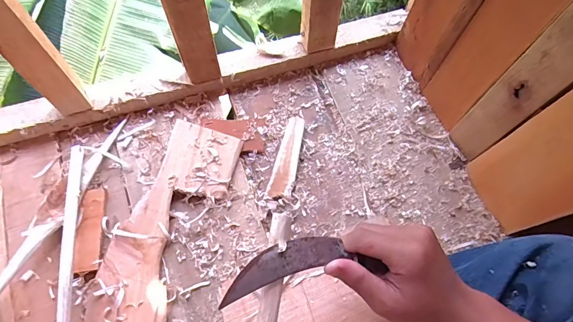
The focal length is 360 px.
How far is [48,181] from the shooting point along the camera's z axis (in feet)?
1.818

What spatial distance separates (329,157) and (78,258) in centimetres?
39.1

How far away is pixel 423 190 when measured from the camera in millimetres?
567

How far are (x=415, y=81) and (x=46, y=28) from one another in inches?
46.99

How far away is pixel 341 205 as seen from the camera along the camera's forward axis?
0.559 metres

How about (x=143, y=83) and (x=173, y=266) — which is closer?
(x=173, y=266)

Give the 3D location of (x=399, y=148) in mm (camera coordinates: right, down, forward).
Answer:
(184, -20, 594)

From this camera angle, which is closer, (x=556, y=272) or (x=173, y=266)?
(x=556, y=272)

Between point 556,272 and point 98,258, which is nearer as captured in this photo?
point 556,272

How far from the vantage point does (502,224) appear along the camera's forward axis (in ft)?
1.760

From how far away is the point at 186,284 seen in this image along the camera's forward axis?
1.661ft

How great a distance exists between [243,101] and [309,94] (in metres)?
0.116

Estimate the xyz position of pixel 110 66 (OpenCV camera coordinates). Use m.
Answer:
(-0.601, -0.324, 1.246)

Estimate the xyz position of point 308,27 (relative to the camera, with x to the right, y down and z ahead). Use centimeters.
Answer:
(3.5, -21.0, 57.4)

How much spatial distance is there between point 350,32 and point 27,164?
1.858ft

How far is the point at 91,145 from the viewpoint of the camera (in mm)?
583

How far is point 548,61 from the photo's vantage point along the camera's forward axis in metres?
0.391

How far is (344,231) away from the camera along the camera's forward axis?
0.544 m

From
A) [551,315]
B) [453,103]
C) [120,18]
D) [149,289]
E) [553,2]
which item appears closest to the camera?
[551,315]

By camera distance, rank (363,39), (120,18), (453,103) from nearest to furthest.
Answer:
(453,103), (363,39), (120,18)

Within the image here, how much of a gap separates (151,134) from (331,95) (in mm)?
308

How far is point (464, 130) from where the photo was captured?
0.543 metres

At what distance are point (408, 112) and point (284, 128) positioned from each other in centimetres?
21.3
